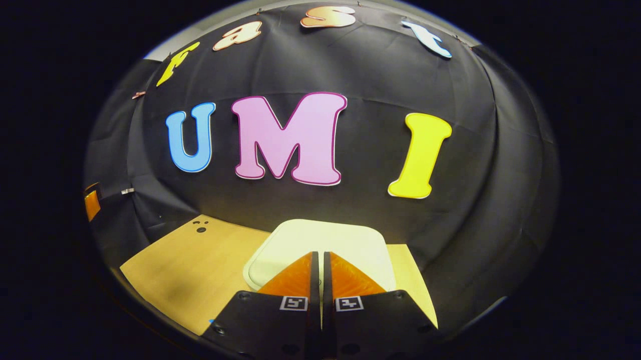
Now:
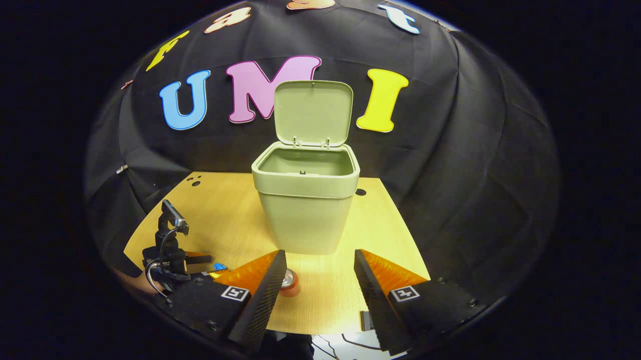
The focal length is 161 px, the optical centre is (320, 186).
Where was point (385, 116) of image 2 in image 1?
[423, 178]
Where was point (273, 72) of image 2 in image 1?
[286, 115]
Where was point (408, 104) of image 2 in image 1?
[449, 158]
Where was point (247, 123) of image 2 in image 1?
[255, 180]
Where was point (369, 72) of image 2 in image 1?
[407, 118]
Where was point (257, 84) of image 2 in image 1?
[267, 130]
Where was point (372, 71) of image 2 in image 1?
[411, 116]
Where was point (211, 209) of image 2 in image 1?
[212, 266]
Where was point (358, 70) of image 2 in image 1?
[393, 115]
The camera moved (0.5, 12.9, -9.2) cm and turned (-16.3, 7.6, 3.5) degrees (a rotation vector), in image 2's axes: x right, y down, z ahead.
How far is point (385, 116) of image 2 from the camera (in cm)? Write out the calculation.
In image 1: (423, 178)
Lens distortion: too large to triangulate
Estimated depth ≈ 51.6 cm
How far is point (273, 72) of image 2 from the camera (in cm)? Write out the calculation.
In image 1: (286, 115)
Lens distortion: too large to triangulate
Estimated depth ≈ 39.4 cm
